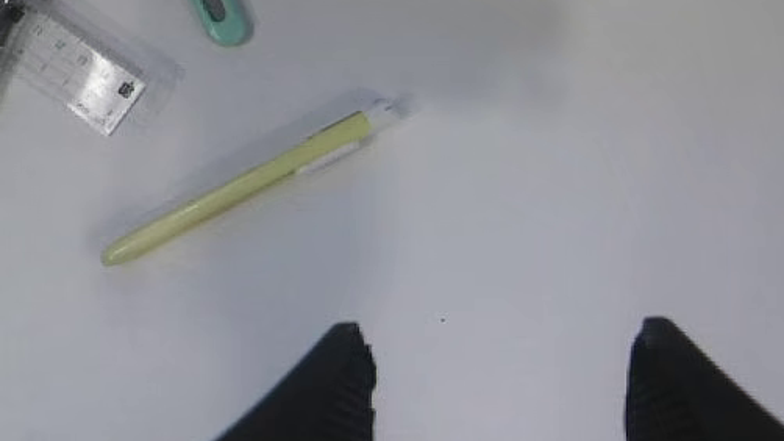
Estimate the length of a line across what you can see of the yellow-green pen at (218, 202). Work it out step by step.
Physical size ~ 12.9 cm
Opposite edges: (105, 263), (400, 106)
Apparent size = sqrt((400 - 105)**2 + (263 - 106)**2) = 334 px
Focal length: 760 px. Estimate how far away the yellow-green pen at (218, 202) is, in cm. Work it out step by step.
Depth = focal length * physical size / apparent size = 760 * 12.9 / 334 = 29.4 cm
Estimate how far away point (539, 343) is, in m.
0.33
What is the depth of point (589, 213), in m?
0.33
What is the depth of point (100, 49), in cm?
30.4
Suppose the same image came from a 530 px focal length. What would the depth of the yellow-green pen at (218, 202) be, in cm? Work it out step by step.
Depth = focal length * physical size / apparent size = 530 * 12.9 / 334 = 20.5 cm
